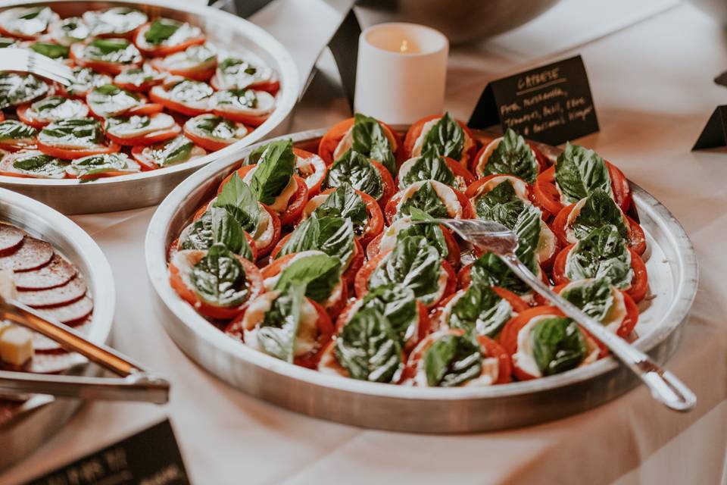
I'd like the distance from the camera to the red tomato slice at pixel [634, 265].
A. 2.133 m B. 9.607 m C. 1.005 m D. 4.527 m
C.
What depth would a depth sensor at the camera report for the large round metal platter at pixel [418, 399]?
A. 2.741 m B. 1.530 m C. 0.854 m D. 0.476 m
C.
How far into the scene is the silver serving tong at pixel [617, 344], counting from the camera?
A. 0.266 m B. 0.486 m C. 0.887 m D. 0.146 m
C.
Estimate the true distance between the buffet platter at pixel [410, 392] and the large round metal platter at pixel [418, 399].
0.007 m
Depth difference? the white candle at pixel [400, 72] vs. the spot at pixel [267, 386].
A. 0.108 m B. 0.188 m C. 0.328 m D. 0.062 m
C.
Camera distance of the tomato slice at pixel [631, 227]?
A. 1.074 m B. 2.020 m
A.
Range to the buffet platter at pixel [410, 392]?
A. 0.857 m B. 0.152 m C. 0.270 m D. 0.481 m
A.
